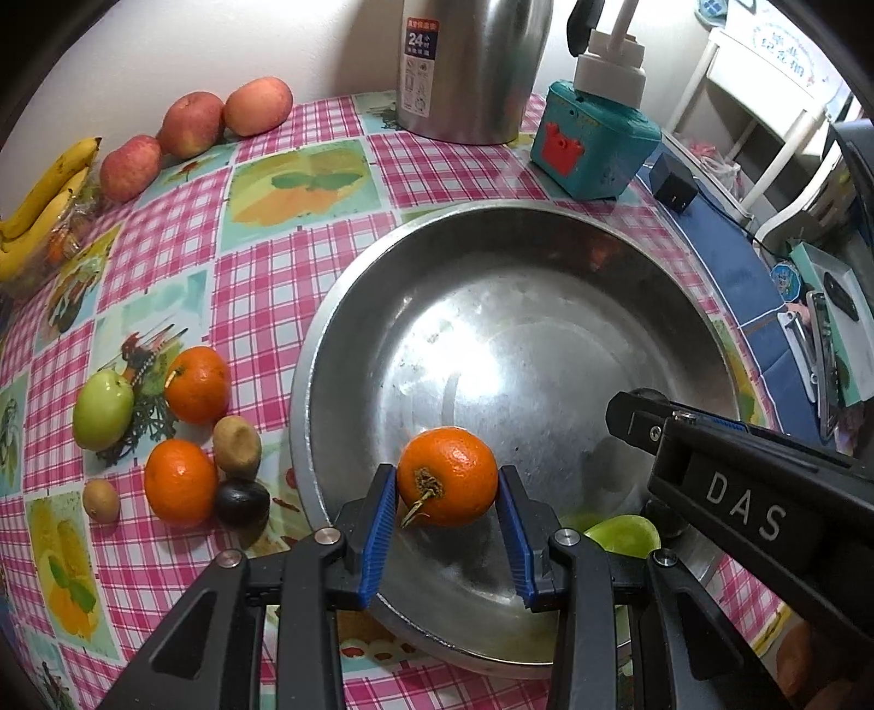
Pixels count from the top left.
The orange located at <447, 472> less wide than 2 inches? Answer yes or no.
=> Yes
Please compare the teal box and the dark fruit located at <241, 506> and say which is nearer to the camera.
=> The dark fruit
